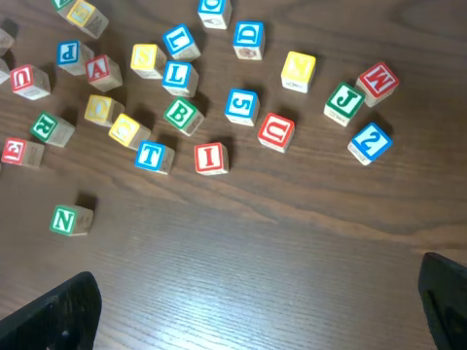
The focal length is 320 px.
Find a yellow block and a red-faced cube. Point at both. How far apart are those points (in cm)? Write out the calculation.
Yellow block: at (300, 66), depth: about 33.4 cm
Red-faced cube: at (210, 157), depth: about 33.7 cm
Offset across the image: about 13.5 cm
Depth offset = 33.7 - 33.4 = 0.3 cm
Distance = sqrt(offset across the image^2 + depth offset^2) = sqrt(13.5^2 + 0.3^2) = 13.5 cm
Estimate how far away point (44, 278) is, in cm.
38.5
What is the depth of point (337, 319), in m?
0.32
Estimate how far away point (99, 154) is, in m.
0.39
